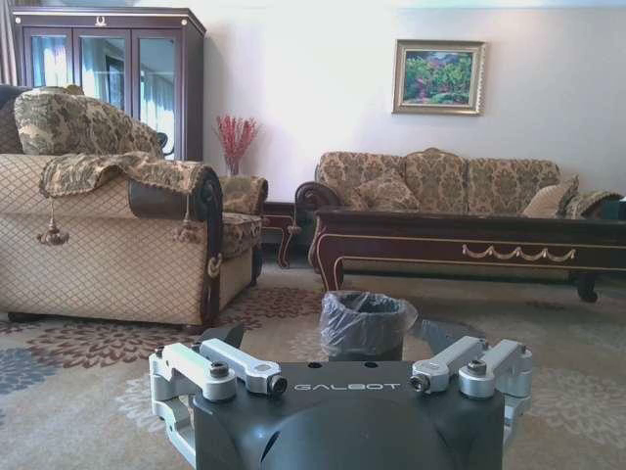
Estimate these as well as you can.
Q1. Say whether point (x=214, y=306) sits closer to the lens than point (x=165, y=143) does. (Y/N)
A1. Y

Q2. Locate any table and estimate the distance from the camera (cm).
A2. (x=469, y=245), 160 centimeters

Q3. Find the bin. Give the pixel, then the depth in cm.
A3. (x=364, y=324), 101 centimeters

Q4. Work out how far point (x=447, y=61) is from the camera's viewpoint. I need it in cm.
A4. Measured from the camera, point (x=447, y=61) is 347 centimeters away.

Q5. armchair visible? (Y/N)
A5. Y

